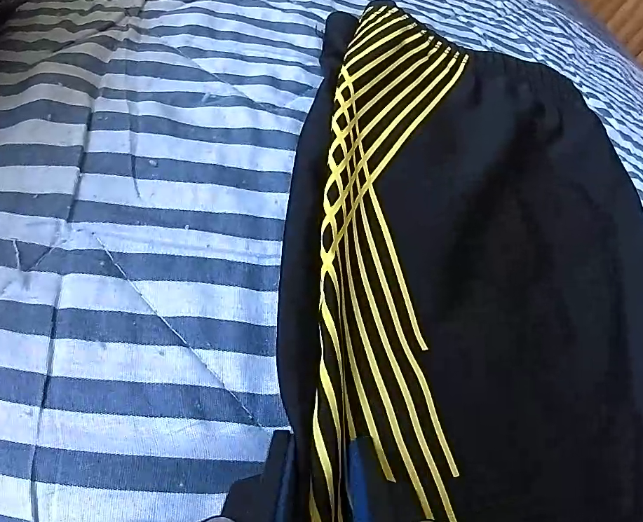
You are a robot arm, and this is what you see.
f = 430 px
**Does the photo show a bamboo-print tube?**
nope

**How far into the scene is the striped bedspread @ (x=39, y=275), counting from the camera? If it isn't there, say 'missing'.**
13.8 cm

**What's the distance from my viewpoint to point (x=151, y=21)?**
23.2 cm

